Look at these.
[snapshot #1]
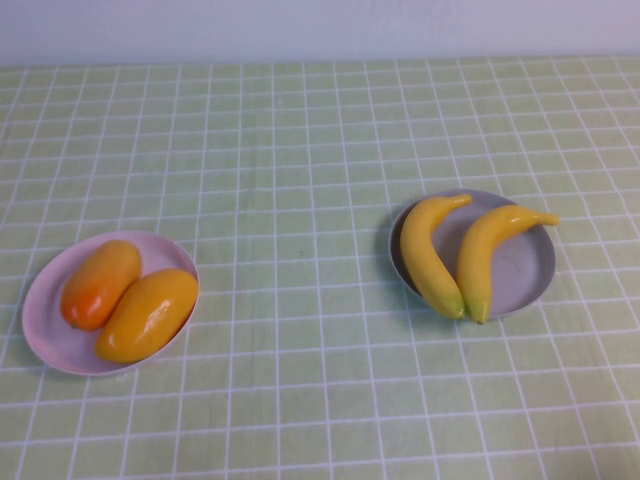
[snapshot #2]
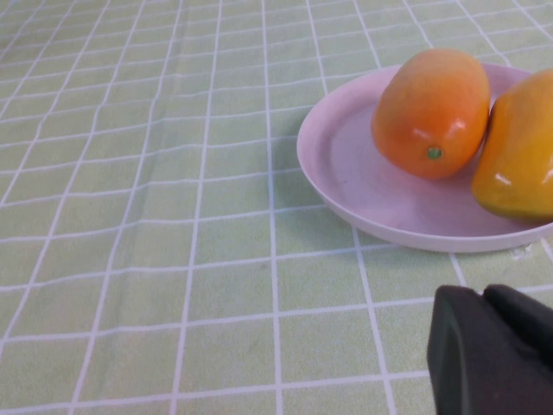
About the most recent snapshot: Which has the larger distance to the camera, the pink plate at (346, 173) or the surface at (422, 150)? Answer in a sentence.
Looking at the pink plate at (346, 173) and the surface at (422, 150), the one further back is the pink plate at (346, 173).
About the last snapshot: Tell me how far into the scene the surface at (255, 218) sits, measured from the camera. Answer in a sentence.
The range from the camera to the surface at (255, 218) is 32 cm.
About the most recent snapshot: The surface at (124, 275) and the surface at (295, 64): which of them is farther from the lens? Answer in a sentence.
Between the surface at (124, 275) and the surface at (295, 64), the object deeper in the scene is the surface at (295, 64).
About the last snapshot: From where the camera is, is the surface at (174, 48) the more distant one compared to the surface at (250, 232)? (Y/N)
Y
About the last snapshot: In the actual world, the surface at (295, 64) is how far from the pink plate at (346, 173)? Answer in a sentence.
distance from the surface at (295, 64) to the pink plate at (346, 173) is roughly 17 cm
